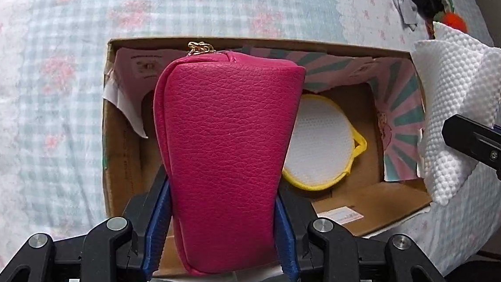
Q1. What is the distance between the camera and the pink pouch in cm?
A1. Relative to the camera, the pink pouch sits at a depth of 9.8 centimetres.

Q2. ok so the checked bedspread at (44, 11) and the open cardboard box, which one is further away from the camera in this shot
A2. Between the checked bedspread and the open cardboard box, the one lying at greater depth is the checked bedspread.

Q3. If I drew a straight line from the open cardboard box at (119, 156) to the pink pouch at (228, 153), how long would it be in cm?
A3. In the real scene, the open cardboard box and the pink pouch are separated by 12.6 centimetres, point to point.

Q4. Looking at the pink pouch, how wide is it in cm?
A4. A gripper closing on the pink pouch needs an opening of about 4.7 centimetres.

